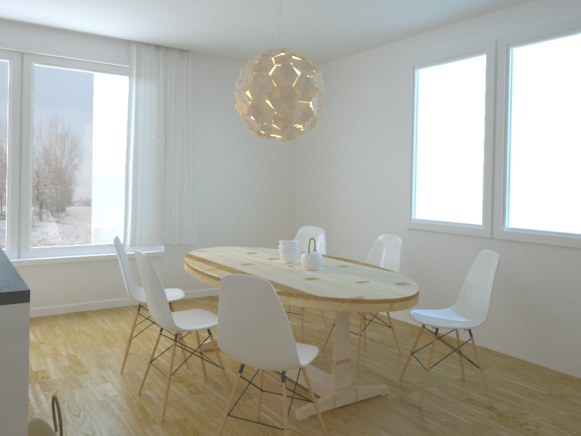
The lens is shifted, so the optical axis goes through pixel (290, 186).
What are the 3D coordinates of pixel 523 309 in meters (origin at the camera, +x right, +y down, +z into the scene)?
(1.77, 0.93, 3.80)

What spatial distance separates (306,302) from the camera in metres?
2.61

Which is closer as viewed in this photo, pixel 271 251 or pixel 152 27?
pixel 271 251

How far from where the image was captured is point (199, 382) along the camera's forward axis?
3246 millimetres

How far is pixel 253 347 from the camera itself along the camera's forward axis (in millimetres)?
2261

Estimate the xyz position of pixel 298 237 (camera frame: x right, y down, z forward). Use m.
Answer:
(0.07, 0.48, 4.71)

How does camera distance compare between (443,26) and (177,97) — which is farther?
(177,97)

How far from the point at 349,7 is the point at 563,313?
2775mm

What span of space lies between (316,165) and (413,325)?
7.15ft

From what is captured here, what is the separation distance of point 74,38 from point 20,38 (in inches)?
18.4

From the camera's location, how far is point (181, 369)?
11.4 ft

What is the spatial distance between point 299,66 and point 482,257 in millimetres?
1716

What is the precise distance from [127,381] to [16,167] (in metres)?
2.50

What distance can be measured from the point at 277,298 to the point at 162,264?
350 cm

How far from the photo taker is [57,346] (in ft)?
12.8

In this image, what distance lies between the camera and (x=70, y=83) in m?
4.92

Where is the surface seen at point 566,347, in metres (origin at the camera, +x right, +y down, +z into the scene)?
(1.94, 1.13, 3.53)

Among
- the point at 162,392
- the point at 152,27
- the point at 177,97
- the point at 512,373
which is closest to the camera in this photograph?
the point at 162,392

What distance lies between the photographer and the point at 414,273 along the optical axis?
4696mm

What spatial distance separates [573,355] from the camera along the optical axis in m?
3.49

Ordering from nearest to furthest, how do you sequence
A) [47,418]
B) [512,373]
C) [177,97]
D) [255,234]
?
[47,418]
[512,373]
[177,97]
[255,234]

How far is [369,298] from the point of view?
2555mm

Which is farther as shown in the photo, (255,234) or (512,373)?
(255,234)
